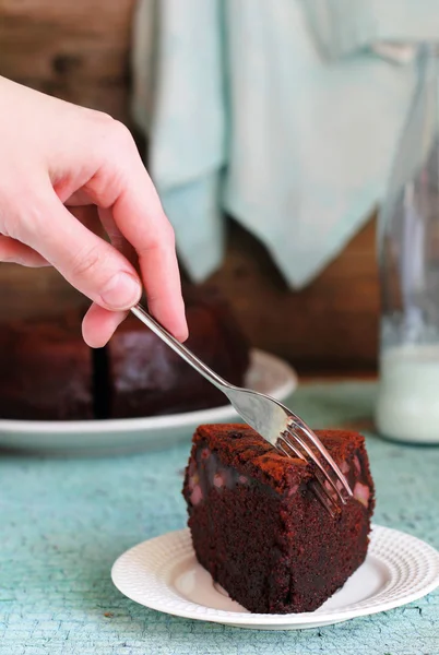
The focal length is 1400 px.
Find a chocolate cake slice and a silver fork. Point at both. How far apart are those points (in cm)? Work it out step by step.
Chocolate cake slice: pixel (275, 519), depth ≈ 53.1 cm
Silver fork: pixel (269, 420), depth ≈ 54.9 cm
Offset across the image ≈ 3.6 cm
Depth offset = 54.9 - 53.1 = 1.8 cm
Straight-line distance = √(offset across the image² + depth offset²) = √(3.6² + 1.8²) = 4.0 cm
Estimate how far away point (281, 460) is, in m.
0.532
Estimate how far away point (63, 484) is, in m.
0.732
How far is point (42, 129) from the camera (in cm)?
50.8
